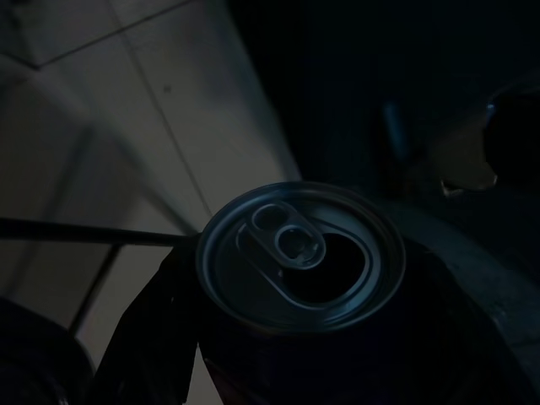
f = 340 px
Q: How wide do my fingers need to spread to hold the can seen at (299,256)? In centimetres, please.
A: 4.6
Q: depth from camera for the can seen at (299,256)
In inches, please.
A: 3.0
